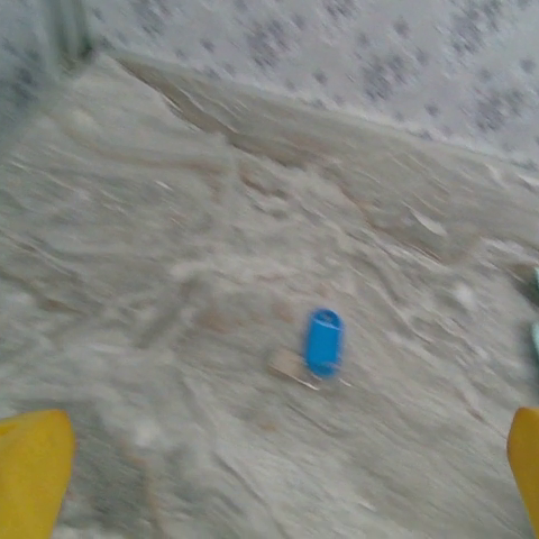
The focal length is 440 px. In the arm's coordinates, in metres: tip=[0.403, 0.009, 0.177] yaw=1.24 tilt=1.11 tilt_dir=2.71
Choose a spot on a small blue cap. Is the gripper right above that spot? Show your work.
Small blue cap: pixel (325, 341)
Where the gripper would land: (228, 531)
Offset right in the image ≈ 0.052 m
Offset up in the image ≈ 0.105 m
Image right, in the arm's axes = (cos(yaw), sin(yaw)) = (cos(1.24), sin(1.24)) = (0.325, 0.946)
Image up, in the arm's axes = (-sin(yaw), cos(yaw)) = (-0.946, 0.325)
Move = offset right × image right + offset up × image up = 0.052 × (0.325, 0.946) + 0.105 × (-0.946, 0.325) = (-0.082, 0.083) m
New position = tip + move = (0.403, 0.009) + (-0.082, 0.083) = (0.321, 0.092) m
Length of the move = √((-0.082)² + 0.083²) = 0.117 m
Lined up (within 0.02 m)? 0.117 ≥ 0.02, so no
